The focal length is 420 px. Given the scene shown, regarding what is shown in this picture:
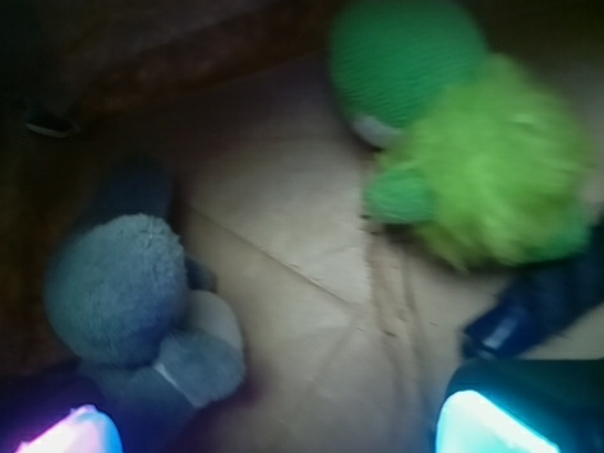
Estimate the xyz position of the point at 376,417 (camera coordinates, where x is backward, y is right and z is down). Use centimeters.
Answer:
(-10.3, 1.9, 4.7)

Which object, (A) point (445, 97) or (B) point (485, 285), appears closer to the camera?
(A) point (445, 97)

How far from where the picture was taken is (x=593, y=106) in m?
0.116

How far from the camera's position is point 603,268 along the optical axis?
0.094m

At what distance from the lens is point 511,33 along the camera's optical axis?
4.78 inches

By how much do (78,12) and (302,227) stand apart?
0.079 metres

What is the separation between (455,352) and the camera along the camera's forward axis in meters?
0.104

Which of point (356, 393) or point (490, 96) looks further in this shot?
point (356, 393)

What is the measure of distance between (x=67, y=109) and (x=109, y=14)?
0.108 feet

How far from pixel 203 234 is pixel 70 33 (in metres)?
0.063

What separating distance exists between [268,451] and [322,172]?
7.5 cm

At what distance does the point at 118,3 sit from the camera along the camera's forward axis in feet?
0.342

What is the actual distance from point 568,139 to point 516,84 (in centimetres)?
1.4

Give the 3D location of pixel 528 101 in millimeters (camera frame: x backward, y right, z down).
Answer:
(-83, 43, -24)

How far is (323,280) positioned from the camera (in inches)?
4.39

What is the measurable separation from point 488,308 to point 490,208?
0.036 m

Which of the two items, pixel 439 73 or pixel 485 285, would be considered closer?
pixel 439 73

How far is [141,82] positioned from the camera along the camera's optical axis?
124 mm

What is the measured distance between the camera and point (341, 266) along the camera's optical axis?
112mm

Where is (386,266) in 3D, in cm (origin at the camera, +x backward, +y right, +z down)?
(-11.0, 2.2, 1.0)

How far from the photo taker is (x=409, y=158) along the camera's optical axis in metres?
0.087
